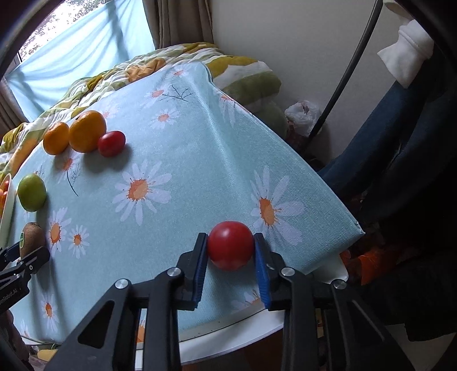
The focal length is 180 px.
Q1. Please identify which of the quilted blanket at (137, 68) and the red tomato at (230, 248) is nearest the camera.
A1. I'd say the red tomato.

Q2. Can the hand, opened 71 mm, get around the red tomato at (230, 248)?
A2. yes

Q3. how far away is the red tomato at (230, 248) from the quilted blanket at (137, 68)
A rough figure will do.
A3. Roughly 92 cm in a straight line.

